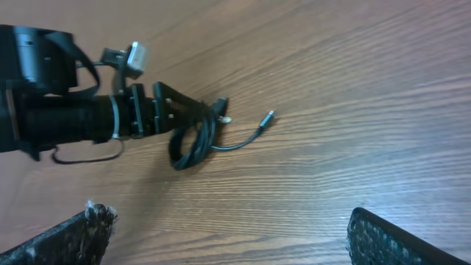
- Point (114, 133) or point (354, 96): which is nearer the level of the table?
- point (354, 96)
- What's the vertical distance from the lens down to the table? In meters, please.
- ~0.285 meters
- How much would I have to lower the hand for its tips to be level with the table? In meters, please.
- ~0.200 meters
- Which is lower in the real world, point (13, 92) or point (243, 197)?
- point (243, 197)
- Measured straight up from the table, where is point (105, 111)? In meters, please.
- ~0.164 meters
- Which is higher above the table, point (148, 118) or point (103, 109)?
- point (103, 109)
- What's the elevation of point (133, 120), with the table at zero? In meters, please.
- ~0.131 meters
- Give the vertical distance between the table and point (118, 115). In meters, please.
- ~0.150 meters
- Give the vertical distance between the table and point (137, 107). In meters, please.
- ~0.141 meters
